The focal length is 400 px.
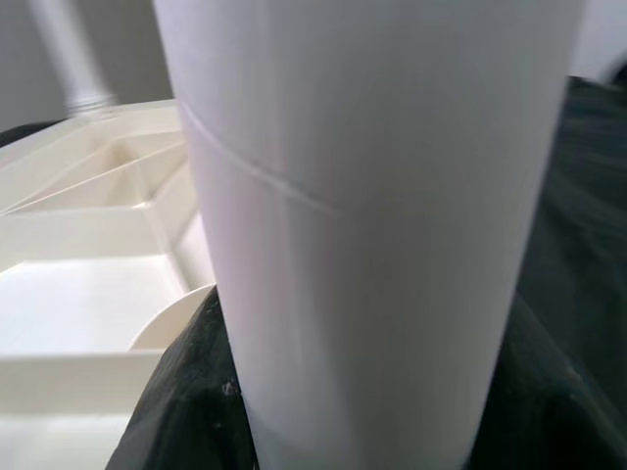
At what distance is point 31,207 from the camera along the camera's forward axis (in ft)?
0.997

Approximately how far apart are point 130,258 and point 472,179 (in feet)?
0.841

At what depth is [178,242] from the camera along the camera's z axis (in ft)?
0.866

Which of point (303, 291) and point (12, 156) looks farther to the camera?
point (12, 156)

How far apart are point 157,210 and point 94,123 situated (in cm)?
21.4

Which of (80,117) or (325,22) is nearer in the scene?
(325,22)

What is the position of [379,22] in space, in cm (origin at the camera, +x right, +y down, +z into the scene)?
(0.7, -2.2, 4.1)

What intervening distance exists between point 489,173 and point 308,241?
0.078ft

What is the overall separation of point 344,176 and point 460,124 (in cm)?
1.4

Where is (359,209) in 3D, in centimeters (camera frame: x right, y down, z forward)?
(0.5, -0.3, 4.9)

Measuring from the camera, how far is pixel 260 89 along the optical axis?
0.045 metres

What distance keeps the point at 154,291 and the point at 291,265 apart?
194mm

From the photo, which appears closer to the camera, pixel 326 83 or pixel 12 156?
pixel 326 83

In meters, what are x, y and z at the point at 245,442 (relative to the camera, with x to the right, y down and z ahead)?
(-0.011, 0.033, 0.061)

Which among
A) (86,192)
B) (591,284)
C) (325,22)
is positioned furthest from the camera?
(86,192)

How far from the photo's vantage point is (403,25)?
41 mm

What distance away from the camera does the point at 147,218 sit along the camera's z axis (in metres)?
0.263

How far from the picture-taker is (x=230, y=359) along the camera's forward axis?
2.41 inches

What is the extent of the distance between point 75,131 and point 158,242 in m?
0.225

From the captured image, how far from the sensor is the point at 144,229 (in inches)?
10.30

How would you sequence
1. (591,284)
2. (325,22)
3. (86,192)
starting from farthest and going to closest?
(86,192) → (591,284) → (325,22)

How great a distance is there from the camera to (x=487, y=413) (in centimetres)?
6.1

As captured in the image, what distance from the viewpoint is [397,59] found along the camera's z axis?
0.042 meters
